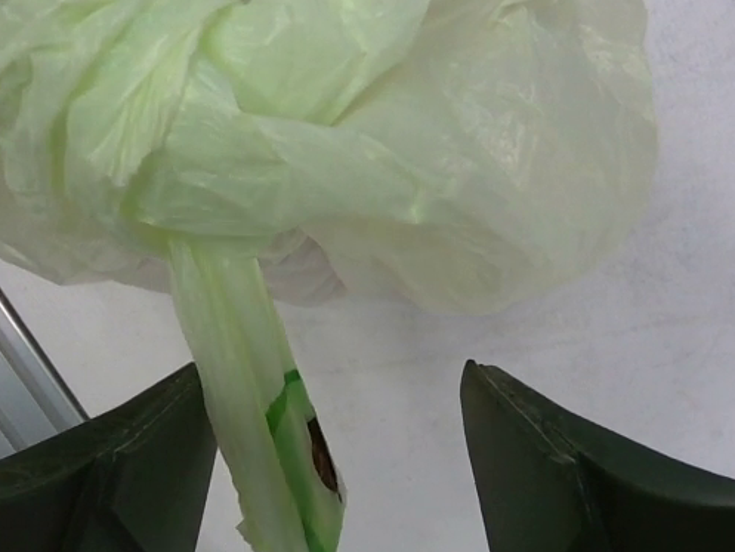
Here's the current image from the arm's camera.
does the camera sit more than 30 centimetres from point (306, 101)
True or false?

false

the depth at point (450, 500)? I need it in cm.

34.2 centimetres

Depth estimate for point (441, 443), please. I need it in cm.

33.3 centimetres

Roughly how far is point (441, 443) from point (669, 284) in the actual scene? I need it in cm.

15.0 centimetres

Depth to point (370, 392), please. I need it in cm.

32.5 centimetres

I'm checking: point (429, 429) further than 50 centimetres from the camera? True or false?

false

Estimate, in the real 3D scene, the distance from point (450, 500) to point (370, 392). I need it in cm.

8.4 centimetres

